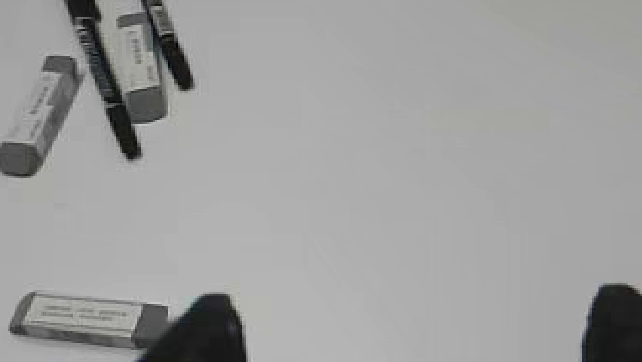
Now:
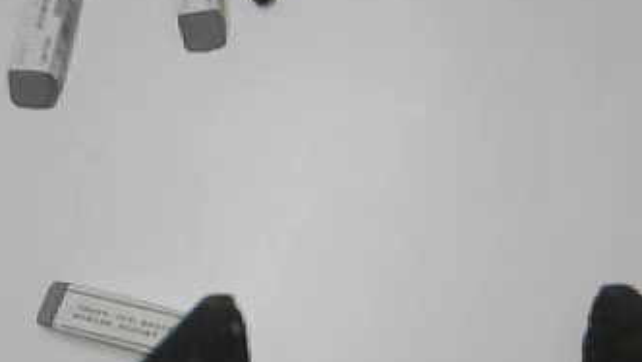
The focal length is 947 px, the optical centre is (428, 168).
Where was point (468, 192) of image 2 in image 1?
[374, 196]
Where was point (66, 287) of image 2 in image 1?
[37, 294]
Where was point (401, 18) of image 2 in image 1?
[311, 84]
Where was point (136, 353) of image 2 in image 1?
[97, 339]
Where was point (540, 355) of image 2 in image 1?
[443, 306]
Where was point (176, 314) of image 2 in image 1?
[132, 302]
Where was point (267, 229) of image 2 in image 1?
[208, 240]
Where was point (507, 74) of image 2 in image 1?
[399, 113]
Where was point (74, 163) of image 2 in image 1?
[42, 211]
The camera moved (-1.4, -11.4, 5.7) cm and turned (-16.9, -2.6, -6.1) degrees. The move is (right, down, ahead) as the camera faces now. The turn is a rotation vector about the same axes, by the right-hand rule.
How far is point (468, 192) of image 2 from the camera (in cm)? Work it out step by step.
Same point in image 1: (374, 196)
Lens distortion: small
Without the rotation = (374, 196) rotated by (16.9, 2.6, 6.1) degrees = (429, -93)
Shift in y = -93 - 192 = -285 px
Pixels from centre = -93 - 168 = -261 px
Depth = (focal length × move down - pixels from centre × move ahead) / shift = (947 × (-11.4) - (-261) × 5.7) / (-285) = (-10795.8 - (-1487.7)) / (-285) = -9308.1 / (-285) = 32.7 cm
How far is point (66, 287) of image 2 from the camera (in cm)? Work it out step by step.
Same point in image 1: (37, 294)
Lens distortion: small
Without the rotation = (37, 294) rotated by (16.9, 2.6, 6.1) degrees = (87, -27)
Shift in y = -27 - 287 = -314 px
Pixels from centre = -27 - 168 = -195 px
Depth = (focal length × move down - pixels from centre × move ahead) / shift = (947 × (-11.4) - (-195) × 5.7) / (-314) = (-10795.8 - (-1111.5)) / (-314) = -9684.3 / (-314) = 30.8 cm
